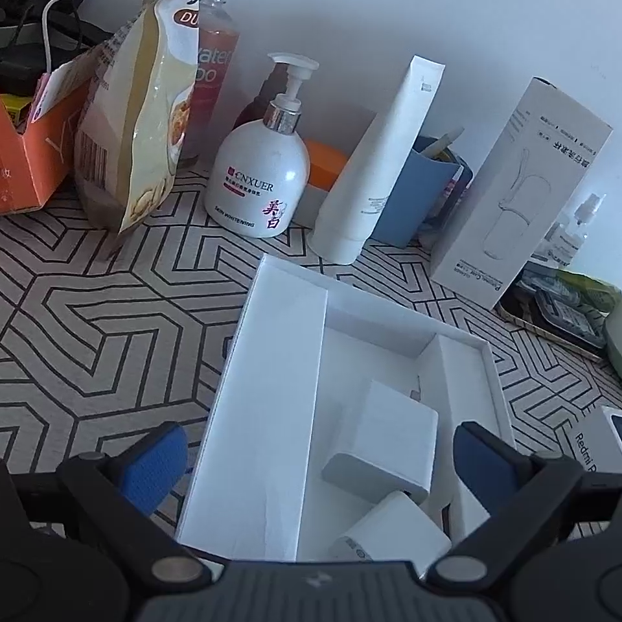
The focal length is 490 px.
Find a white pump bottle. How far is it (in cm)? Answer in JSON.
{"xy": [258, 177], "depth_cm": 34.3}
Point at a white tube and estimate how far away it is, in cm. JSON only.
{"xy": [348, 215], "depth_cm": 37.2}
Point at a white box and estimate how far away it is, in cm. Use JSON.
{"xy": [532, 171], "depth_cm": 36.6}
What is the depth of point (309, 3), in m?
0.369
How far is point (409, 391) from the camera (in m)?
0.307
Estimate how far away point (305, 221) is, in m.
0.417
